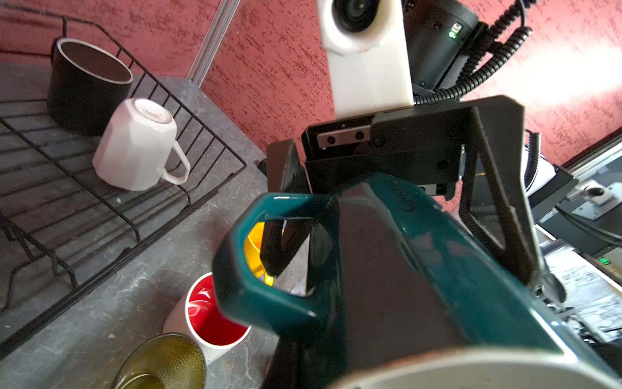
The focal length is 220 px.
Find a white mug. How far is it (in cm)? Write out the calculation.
Pixel: (130, 157)
Opposite edges: (131, 98), (145, 189)
Size in pixels = √((145 − 131)² + (189 − 98)²) = 92 px
Actual size ≈ 12.5 cm
Distance = focal length × actual size ÷ size in pixels = 220 × 12.5 ÷ 92 = 29.9 cm
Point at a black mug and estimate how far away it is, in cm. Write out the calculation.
Pixel: (91, 78)
Opposite edges: (69, 130), (98, 47)
Size in pixels = √((98 − 69)² + (130 − 47)²) = 88 px
Actual size ≈ 12.3 cm
Distance = focal length × actual size ÷ size in pixels = 220 × 12.3 ÷ 88 = 30.8 cm
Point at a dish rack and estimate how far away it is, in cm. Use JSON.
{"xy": [78, 226], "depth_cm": 28.4}
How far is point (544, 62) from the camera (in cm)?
54.5
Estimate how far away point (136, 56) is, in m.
0.551
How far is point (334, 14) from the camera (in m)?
0.098
